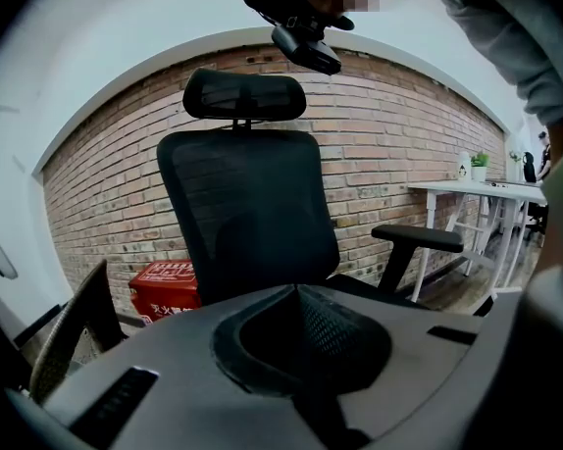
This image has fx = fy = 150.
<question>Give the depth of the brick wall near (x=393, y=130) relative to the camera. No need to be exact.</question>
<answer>around 21 in</answer>
